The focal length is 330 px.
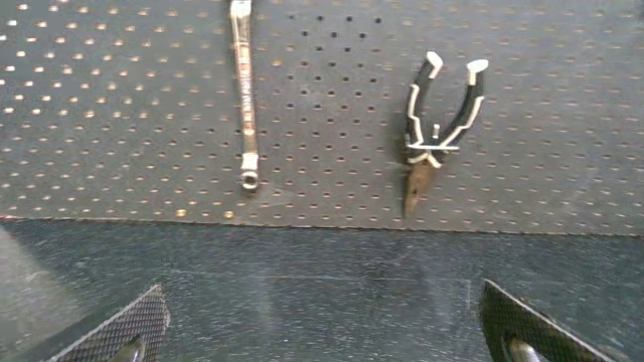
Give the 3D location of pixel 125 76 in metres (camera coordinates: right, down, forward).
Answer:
(-0.178, -0.099, 0.305)

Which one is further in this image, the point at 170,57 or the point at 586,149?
the point at 586,149

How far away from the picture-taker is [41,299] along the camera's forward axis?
268mm

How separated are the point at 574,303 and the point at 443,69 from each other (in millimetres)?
236

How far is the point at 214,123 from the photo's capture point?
32.0cm

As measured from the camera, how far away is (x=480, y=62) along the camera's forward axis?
0.249m

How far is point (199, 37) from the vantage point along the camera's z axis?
0.961 ft

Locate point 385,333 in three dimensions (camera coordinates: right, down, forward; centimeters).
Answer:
(5.5, 11.8, 25.2)

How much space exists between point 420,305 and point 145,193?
0.293 meters

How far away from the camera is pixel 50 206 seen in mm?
352

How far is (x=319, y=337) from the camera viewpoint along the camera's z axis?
9.71 inches

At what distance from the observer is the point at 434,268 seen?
312 mm

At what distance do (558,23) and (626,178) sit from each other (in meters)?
0.180

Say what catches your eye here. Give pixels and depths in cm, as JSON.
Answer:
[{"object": "wrench", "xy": [242, 91], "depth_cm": 30.1}]

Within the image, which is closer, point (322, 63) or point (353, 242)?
point (322, 63)

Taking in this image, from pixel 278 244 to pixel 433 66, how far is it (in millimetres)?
217

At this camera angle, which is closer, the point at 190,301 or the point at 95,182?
the point at 190,301

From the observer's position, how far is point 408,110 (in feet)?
0.929
